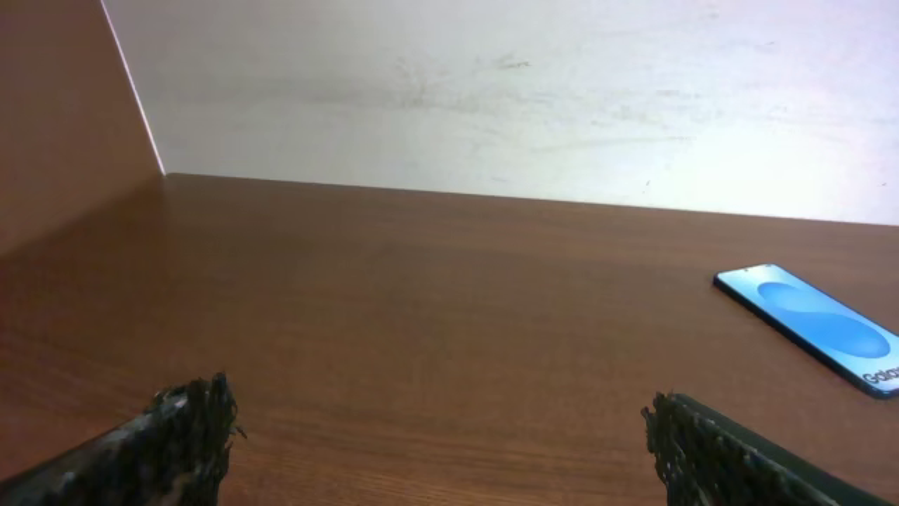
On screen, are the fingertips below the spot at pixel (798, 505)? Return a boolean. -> False.
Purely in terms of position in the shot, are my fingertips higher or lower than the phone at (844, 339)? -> The fingertips are lower in the shot.
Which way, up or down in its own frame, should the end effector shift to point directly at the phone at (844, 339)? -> Move down.
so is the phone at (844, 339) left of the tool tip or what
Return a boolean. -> false
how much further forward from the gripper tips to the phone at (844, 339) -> Something like 22.4 centimeters.
